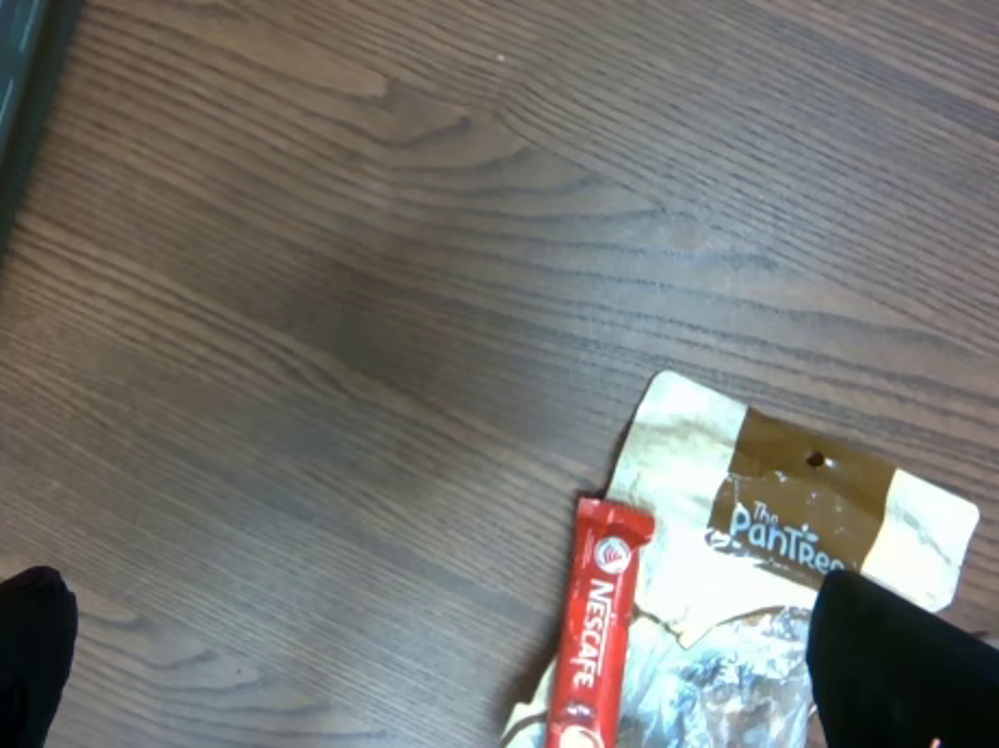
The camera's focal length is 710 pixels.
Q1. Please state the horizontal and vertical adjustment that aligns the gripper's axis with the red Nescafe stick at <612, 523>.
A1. 0.078 meters to the right, then 0.128 meters down.

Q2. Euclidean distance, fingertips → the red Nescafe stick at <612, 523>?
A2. Approximately 0.231 meters.

